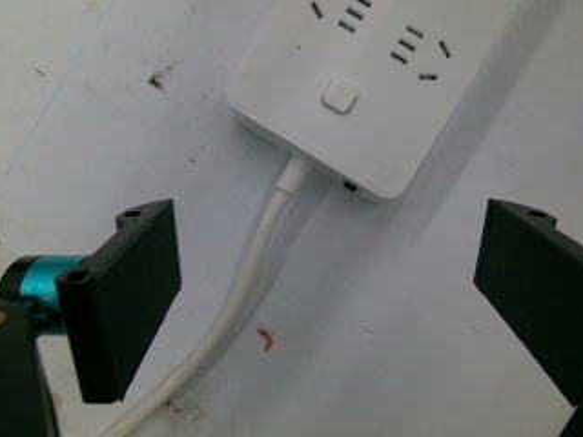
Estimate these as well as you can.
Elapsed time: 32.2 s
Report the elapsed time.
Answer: 32.2 s
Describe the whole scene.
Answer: A white power strip with a white cable lies on a pale, slightly marked surface. Two black gripper jaws reach in from the left and right sides, with a teal part visible at the left. There are a few dark specks and a small red mark on the surface.
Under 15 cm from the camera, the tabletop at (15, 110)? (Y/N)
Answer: N.
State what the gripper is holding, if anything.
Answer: Nothing; the jaws are open and empty.
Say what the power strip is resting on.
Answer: A pale, flat surface.
